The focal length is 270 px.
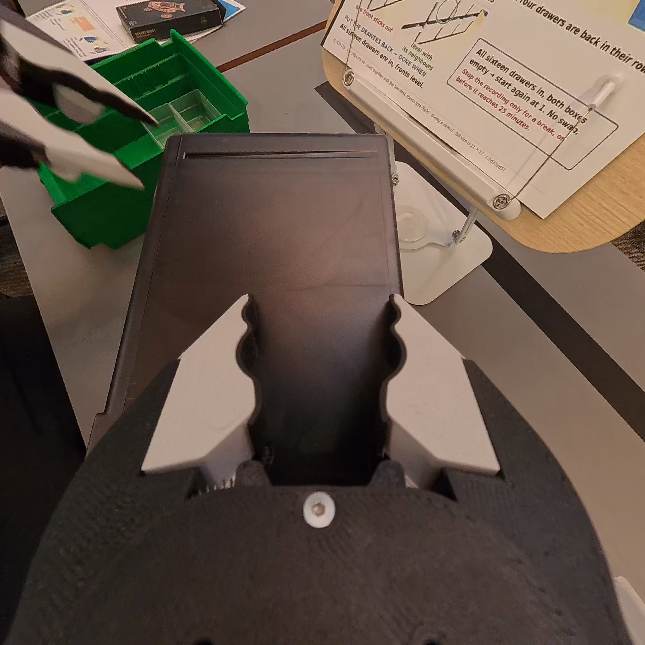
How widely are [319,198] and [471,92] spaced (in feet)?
0.581

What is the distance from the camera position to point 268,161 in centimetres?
18.5

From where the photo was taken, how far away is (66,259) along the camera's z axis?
41.3 cm

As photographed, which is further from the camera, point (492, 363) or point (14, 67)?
point (492, 363)

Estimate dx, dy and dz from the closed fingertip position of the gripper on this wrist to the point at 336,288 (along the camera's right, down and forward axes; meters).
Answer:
(0.007, -0.005, 0.002)

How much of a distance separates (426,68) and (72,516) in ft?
1.157

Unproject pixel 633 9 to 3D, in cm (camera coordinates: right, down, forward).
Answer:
(19.9, -20.0, 17.3)

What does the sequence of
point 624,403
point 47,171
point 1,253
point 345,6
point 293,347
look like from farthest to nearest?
point 1,253 → point 47,171 → point 624,403 → point 345,6 → point 293,347

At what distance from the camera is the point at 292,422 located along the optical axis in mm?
133

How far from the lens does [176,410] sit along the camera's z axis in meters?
0.072

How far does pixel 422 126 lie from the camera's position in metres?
0.250

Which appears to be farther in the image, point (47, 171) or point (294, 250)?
point (47, 171)

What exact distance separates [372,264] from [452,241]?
303 millimetres

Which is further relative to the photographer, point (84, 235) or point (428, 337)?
point (84, 235)

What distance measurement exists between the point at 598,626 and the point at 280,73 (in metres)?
0.737

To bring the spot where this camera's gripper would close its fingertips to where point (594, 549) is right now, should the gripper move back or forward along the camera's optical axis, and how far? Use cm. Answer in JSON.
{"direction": "back", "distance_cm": 10.4}

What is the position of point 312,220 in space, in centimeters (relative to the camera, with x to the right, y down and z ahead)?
(-0.6, -6.4, 16.9)

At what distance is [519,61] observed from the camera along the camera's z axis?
208 millimetres

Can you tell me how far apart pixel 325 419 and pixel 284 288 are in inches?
2.93

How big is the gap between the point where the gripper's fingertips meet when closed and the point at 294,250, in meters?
0.035

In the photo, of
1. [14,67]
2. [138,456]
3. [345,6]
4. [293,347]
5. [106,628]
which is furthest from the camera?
[345,6]

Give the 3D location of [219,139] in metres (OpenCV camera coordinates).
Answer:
(-0.073, -0.130, 0.192)

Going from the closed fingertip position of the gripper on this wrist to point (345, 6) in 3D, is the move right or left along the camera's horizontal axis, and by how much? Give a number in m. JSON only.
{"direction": "right", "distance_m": 0.022}

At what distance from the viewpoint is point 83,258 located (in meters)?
0.413

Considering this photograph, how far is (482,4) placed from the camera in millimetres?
213

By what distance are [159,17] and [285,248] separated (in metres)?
0.719

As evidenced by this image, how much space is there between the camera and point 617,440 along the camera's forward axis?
32.2 cm
